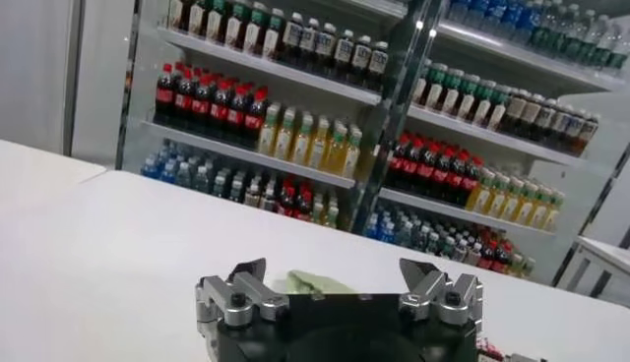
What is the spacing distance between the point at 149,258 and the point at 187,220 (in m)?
0.118

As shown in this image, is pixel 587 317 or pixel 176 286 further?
pixel 587 317

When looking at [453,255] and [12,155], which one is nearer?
[12,155]

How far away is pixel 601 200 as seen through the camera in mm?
1323

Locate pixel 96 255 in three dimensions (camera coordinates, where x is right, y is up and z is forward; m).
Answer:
(-0.266, -0.084, 0.392)

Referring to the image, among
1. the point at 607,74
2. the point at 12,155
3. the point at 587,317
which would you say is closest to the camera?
the point at 12,155

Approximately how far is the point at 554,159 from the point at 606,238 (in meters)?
1.390

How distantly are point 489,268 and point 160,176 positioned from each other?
1.523 meters

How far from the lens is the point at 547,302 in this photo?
0.646 metres

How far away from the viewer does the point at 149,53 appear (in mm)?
1242

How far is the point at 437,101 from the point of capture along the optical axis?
1.362 metres

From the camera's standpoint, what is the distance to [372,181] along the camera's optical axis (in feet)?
4.217

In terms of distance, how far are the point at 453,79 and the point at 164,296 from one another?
4.420 feet

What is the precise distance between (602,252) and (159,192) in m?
1.532

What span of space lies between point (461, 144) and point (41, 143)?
2335mm

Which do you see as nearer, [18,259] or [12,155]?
[18,259]

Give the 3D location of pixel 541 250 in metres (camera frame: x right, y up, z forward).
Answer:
(1.095, -0.309, 1.554)

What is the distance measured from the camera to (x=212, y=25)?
1220mm

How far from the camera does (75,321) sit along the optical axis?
302 millimetres

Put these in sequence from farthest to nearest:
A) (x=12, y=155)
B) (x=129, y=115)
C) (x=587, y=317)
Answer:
(x=129, y=115), (x=587, y=317), (x=12, y=155)

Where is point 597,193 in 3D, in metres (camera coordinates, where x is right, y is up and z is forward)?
(1.186, -0.030, 1.353)

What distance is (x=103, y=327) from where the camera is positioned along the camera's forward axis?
1.003 feet

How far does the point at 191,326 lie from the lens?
0.338m
